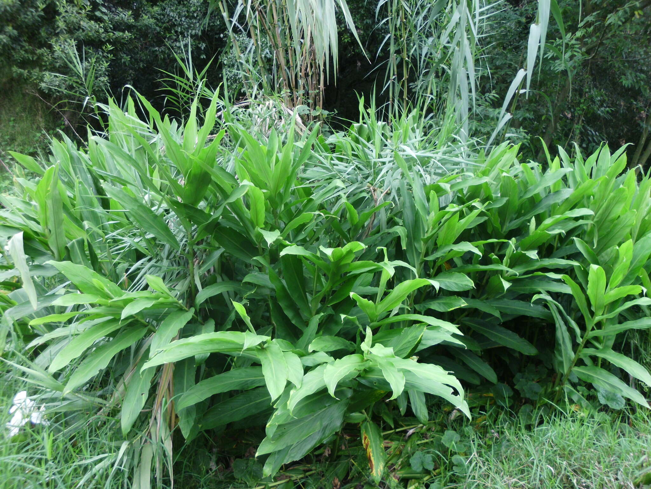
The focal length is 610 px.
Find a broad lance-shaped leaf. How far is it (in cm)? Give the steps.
Location: (206, 345)
Endpoints: (142, 366), (267, 336)
Size in pixels = sqrt((267 - 142)^2 + (366 - 336)^2) = 129 px
True size: about 33.0 cm
Depth = focal length * true size / size in pixels = 610 * 33.0 / 129 = 156.0 cm
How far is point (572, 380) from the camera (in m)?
2.118
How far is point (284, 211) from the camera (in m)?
1.997
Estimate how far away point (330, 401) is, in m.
1.735
